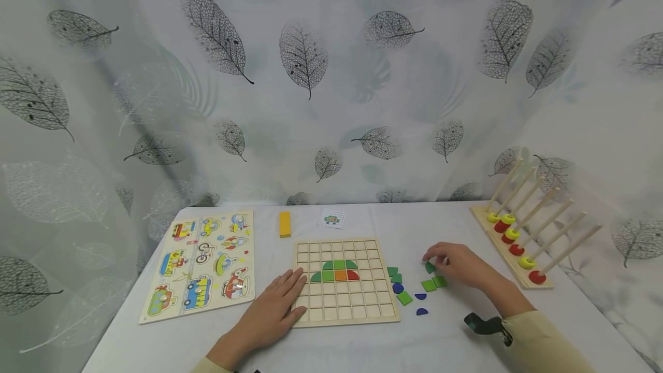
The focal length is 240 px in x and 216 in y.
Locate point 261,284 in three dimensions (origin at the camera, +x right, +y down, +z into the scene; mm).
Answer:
(-152, 247, 553)

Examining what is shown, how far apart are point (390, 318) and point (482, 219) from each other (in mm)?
422

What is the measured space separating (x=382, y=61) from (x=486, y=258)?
574mm

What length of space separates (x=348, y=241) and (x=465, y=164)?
0.427 metres

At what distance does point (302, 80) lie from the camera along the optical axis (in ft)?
1.729

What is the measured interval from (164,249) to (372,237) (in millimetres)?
539

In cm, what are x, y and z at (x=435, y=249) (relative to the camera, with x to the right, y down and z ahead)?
(24.4, 16.1, 56.4)

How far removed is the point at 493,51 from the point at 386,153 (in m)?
0.321

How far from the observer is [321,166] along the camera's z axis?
0.675m

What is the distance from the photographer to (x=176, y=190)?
2.293 ft

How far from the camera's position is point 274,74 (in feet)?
1.693

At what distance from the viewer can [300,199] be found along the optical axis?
0.754m

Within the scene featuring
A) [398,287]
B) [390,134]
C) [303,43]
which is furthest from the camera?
[390,134]

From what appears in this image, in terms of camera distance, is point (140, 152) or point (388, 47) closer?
point (388, 47)

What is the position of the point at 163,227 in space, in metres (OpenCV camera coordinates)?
(-0.477, 0.130, 0.703)

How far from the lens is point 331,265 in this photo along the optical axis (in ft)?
1.935

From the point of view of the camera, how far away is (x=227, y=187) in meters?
0.733

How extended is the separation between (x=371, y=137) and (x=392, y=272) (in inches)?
14.68

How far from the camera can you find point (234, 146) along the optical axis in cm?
65.0

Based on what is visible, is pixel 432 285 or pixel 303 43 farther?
pixel 432 285

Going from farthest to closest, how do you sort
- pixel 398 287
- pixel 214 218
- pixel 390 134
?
pixel 214 218
pixel 390 134
pixel 398 287

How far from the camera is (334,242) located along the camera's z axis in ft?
2.122

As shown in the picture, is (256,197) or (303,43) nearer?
(303,43)
